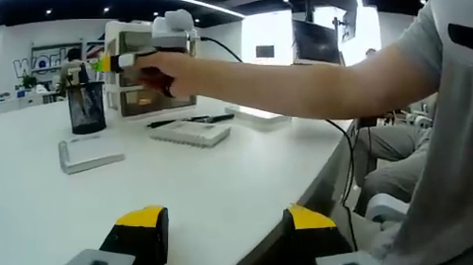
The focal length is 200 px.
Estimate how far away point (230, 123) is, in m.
0.41
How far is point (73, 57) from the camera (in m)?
1.97
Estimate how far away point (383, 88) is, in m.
0.22
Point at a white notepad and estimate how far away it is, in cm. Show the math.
Position in the image: (195, 134)
Opposite edges: (153, 130), (226, 137)
Size in the image = sqrt((226 - 153)**2 + (137 - 130)**2) = 73 px
Actual size ~ 11.9 cm
Depth = focal length * actual size / size in the image = 200 * 11.9 / 73 = 32.6 cm
